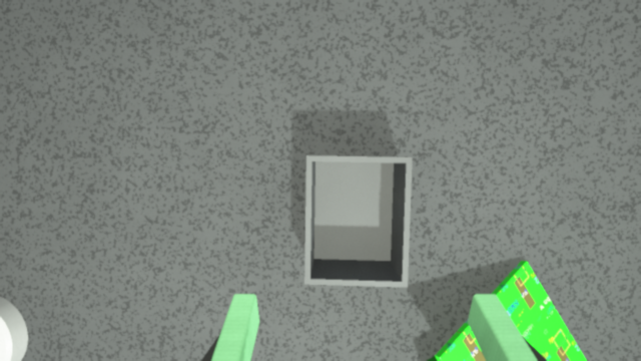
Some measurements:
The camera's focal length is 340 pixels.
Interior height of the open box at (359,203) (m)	0.05 metres
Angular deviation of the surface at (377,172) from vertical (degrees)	90°
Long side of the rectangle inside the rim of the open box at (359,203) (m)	0.09 metres
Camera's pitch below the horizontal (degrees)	86°
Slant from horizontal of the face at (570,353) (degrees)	27°
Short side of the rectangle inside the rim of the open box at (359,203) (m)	0.07 metres
